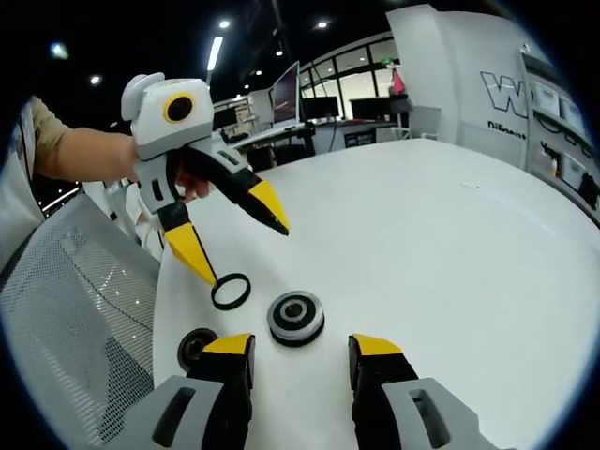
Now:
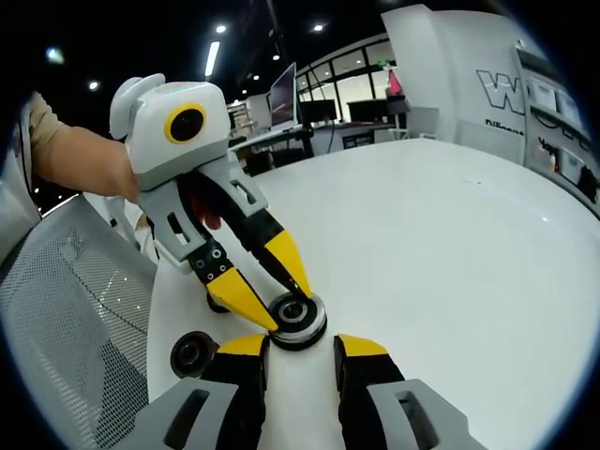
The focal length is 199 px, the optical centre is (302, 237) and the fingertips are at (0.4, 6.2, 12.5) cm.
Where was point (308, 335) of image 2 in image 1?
[307, 333]
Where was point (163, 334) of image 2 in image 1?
[169, 330]
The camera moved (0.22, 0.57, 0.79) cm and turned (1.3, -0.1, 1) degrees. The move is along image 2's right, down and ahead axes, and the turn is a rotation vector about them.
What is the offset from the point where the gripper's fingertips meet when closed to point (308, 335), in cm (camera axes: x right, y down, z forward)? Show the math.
In image 1: (307, 333)
Lens distortion: small
With the camera's turn undone = (307, 333) rotated by (-1.3, 0.1, -1) degrees = (309, 339)
Shift in y = 339 - 335 = 4 px, too small to triangulate
Depth: about 11.5 cm
Right of the camera: about 0.4 cm
Down from the camera: about 6.2 cm
Offset = (right, down, depth) - fingertips = (0.4, 6.2, 11.5) - (0.4, 6.2, 12.5) = (0.0, 0.0, -1.0) cm
Would the fingertips close on that exact spot? yes
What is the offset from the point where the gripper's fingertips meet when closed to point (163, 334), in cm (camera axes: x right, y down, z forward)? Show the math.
In image 1: (169, 330)
Lens distortion: too large to triangulate
Depth: about 14.1 cm
Right of the camera: about -13.5 cm
Down from the camera: about 9.4 cm
Offset = (right, down, depth) - fingertips = (-13.5, 9.4, 14.1) - (0.4, 6.2, 12.5) = (-13.9, 3.2, 1.6) cm
Would the fingertips close on that exact spot? no
